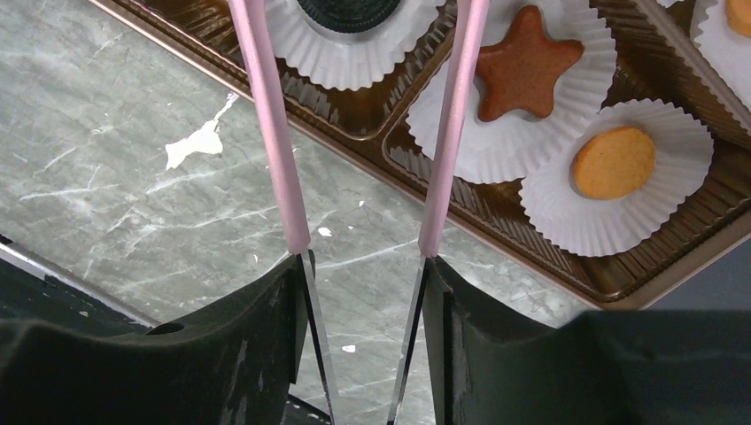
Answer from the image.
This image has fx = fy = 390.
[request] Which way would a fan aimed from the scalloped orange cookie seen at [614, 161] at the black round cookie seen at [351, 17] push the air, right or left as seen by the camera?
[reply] left
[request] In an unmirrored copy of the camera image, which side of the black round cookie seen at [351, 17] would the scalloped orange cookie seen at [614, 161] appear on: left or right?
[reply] right
